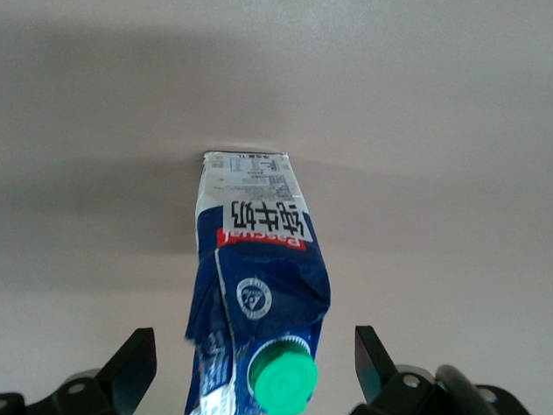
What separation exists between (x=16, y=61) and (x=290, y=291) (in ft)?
0.879

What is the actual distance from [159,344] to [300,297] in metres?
0.319

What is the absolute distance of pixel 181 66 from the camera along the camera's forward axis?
268 mm

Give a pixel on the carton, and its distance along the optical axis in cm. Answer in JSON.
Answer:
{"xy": [258, 260], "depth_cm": 16.3}

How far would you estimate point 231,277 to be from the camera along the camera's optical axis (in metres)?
0.152

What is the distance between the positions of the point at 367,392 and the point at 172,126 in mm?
247

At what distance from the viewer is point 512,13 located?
0.912 ft

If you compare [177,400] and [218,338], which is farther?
[177,400]

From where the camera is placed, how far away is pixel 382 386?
0.364ft

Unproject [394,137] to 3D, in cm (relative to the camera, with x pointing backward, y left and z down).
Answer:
(-31.7, -11.1, -6.6)

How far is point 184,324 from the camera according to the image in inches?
15.60

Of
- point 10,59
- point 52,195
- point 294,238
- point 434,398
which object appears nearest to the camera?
point 434,398

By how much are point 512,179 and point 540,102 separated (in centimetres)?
7.8

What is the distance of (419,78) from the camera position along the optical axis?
0.965 ft

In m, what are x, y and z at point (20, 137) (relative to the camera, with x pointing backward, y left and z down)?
(-0.278, 0.212, -0.058)

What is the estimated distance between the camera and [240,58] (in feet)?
0.887

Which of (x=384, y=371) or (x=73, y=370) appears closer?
(x=384, y=371)

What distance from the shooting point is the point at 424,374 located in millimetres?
99
